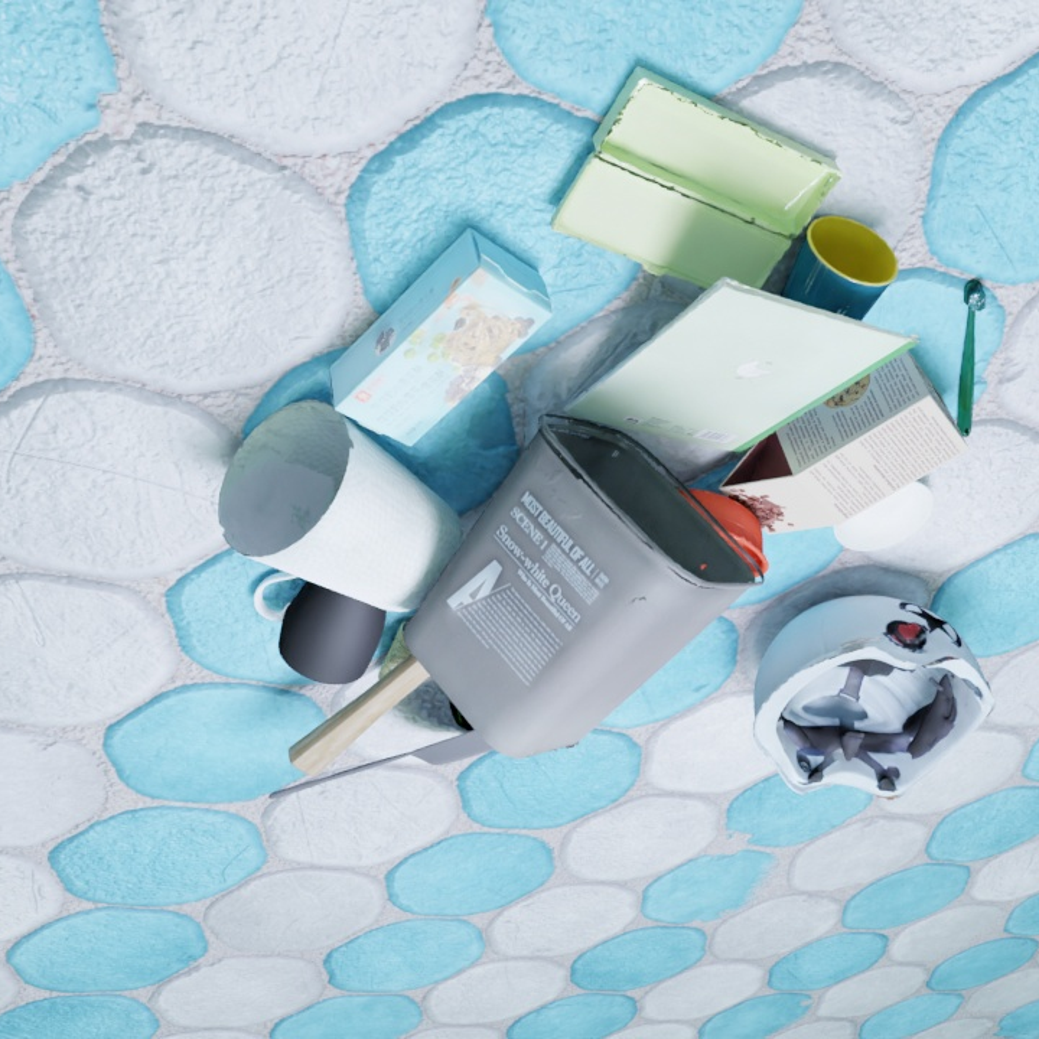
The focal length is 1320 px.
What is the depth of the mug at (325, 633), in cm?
118.9
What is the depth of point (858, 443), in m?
1.175
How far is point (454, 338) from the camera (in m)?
0.978
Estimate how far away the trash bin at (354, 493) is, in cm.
107.6
